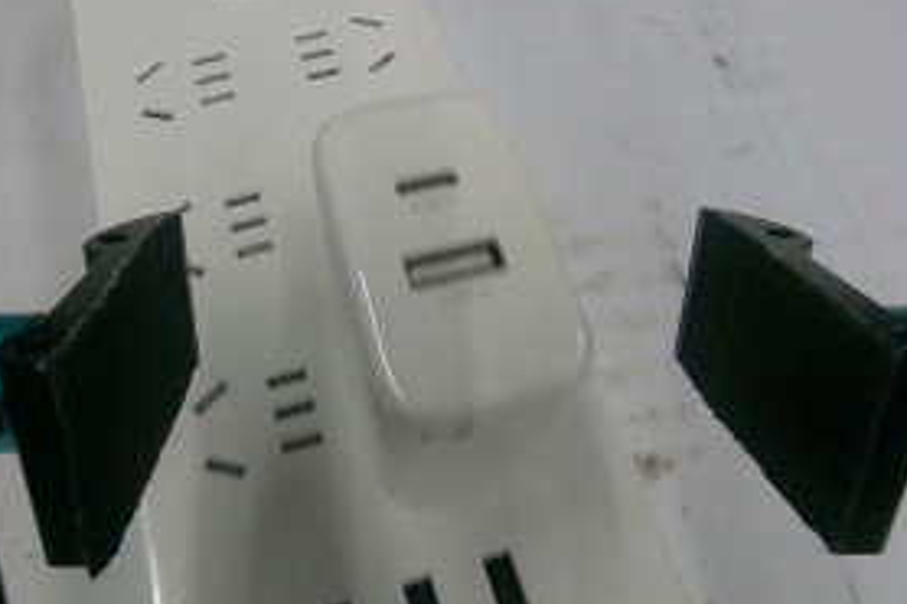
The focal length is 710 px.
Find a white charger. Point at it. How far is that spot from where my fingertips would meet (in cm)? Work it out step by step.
Where the fingertips would meet: at (437, 337), depth ≈ 11.2 cm
White charger: at (445, 256), depth ≈ 8.8 cm
Ahead = object depth - fingertip depth = 8.8 - 11.2 = -2.4 cm
Right of the fingertips ≈ -0.1 cm
Down from the fingertips ≈ -1.1 cm
Distance = √(ahead² + right² + down²) = √((-2.4)² + (-0.1)² + (-1.1)²) = 2.6 cm
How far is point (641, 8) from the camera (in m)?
0.217
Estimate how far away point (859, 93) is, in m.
0.202
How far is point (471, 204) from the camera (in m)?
0.091
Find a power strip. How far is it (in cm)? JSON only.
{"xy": [363, 566], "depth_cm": 11.8}
